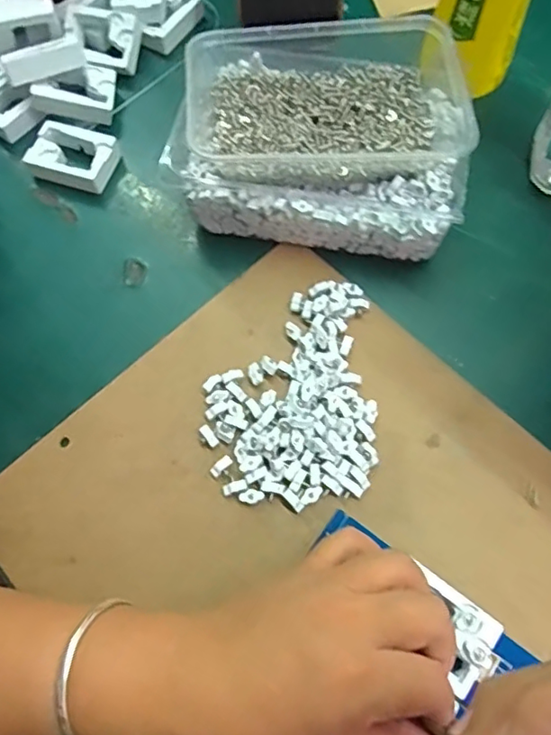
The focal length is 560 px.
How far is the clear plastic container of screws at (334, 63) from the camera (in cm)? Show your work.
Edge pixels: (186, 114), (468, 92)
True size ≈ 17.9 cm
Size in pixels = √((468 − 186)² + (114 − 92)²) = 283 px
Depth = focal length × true size / size in pixels = 560 × 17.9 / 283 = 35.4 cm
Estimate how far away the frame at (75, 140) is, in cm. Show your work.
Edge pixels: (28, 148), (114, 172)
True size ≈ 6.4 cm
Size in pixels = √((114 − 28)² + (172 − 148)²) = 89 px
Depth = focal length × true size / size in pixels = 560 × 6.4 / 89 = 40.3 cm
